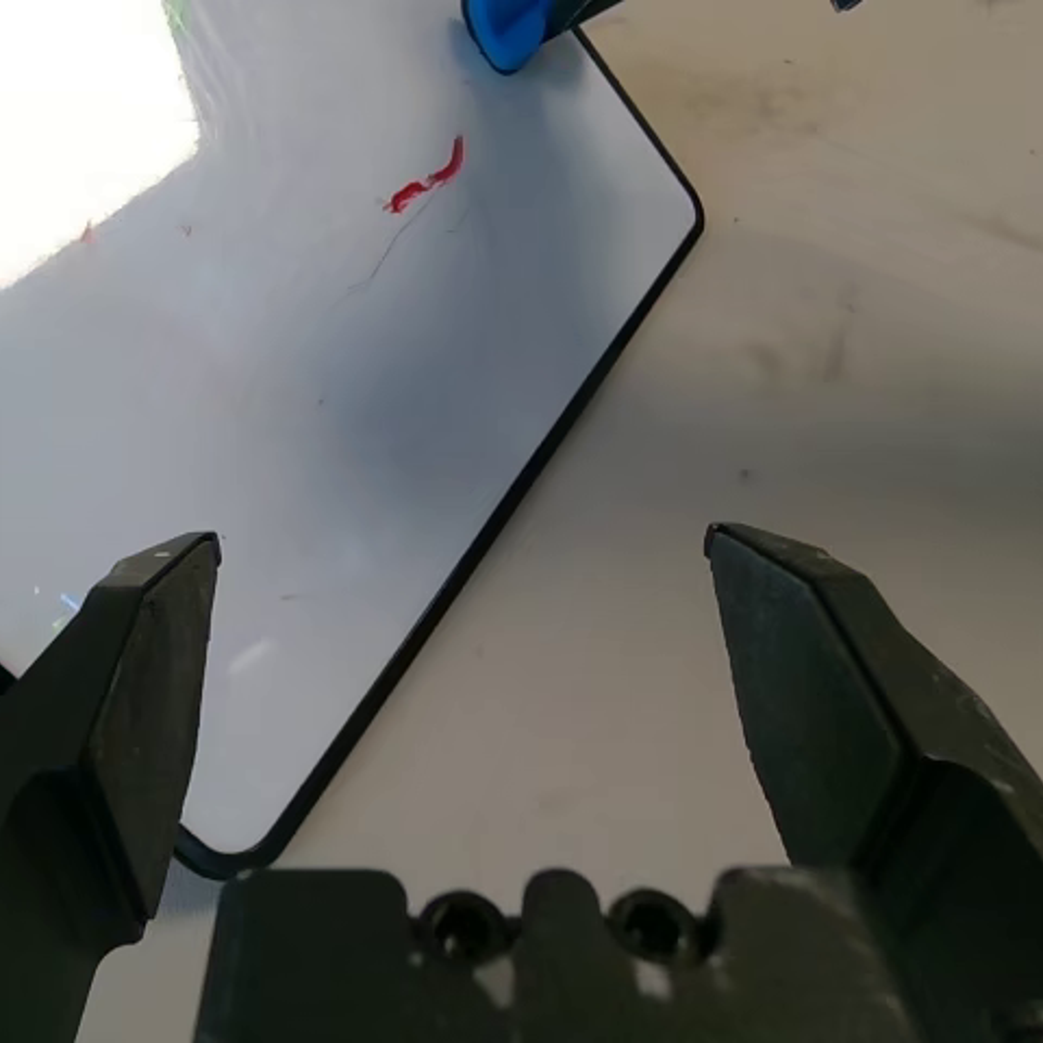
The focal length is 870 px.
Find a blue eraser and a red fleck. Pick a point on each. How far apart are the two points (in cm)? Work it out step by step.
Blue eraser: at (498, 42), depth ≈ 28.1 cm
Red fleck: at (450, 168), depth ≈ 26.5 cm
Offset in the image plane ≈ 5.1 cm
Depth offset = 28.1 − 26.5 = 1.6 cm
Total distance = √(offset in the image plane² + depth offset²) = √(5.1² + 1.6²) = 5.3 cm
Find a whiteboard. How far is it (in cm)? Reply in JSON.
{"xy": [74, 281], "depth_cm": 19.3}
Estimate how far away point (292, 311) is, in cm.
22.2
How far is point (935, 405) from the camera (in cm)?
28.2
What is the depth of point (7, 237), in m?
0.19
